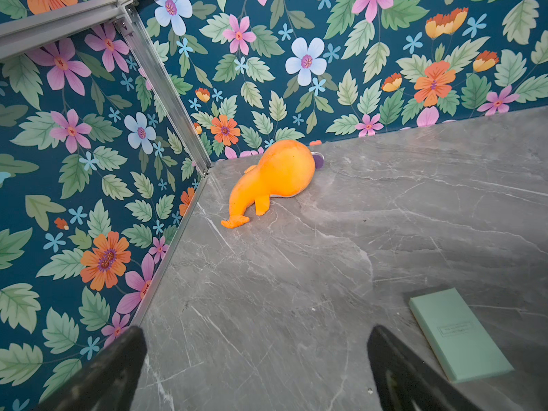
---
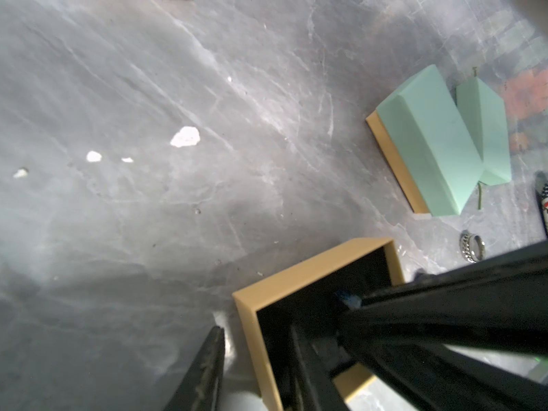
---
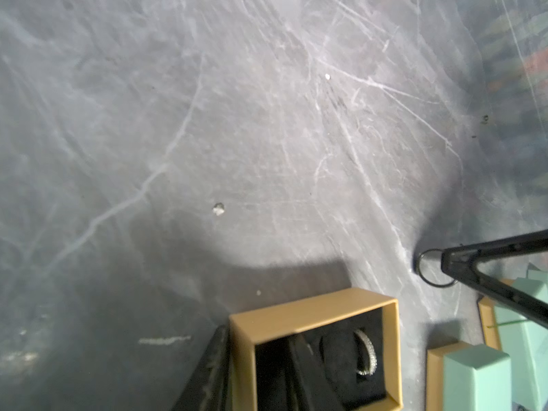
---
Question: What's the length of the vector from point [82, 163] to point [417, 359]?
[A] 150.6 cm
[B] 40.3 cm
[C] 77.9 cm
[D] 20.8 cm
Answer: D

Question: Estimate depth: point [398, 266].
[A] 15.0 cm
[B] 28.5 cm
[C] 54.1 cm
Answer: A

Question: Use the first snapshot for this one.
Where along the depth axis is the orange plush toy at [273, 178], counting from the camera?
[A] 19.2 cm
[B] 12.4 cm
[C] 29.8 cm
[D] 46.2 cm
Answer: D

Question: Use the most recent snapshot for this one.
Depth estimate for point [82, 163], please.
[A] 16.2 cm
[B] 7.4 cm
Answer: B

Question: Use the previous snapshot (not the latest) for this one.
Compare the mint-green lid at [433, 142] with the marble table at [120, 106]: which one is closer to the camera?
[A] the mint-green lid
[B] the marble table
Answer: B

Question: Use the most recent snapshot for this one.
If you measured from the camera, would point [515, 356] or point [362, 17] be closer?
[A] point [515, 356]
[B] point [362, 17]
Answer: B

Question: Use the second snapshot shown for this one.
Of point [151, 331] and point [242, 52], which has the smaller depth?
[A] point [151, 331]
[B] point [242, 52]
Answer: A

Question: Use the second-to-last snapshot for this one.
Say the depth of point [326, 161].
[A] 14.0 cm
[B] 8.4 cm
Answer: A

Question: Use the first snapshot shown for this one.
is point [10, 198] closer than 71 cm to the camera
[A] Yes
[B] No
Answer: A

